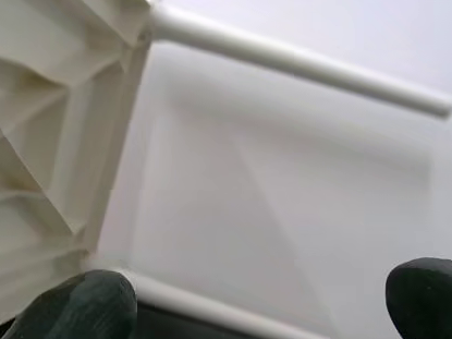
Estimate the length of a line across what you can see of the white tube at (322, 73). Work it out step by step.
Actual size: about 35.2 cm
Endpoints: (150, 18), (449, 114)
Size in pixels = sqrt((449 - 150)^2 + (114 - 18)^2) = 314 px
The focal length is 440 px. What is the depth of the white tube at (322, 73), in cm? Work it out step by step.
Depth = focal length * actual size / size in pixels = 440 * 35.2 / 314 = 49.3 cm
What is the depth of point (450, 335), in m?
0.079
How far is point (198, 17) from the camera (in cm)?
46.7
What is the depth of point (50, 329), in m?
0.068
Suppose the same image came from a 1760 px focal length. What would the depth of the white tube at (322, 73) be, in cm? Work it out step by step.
Depth = focal length * actual size / size in pixels = 1760 * 35.2 / 314 = 197.3 cm
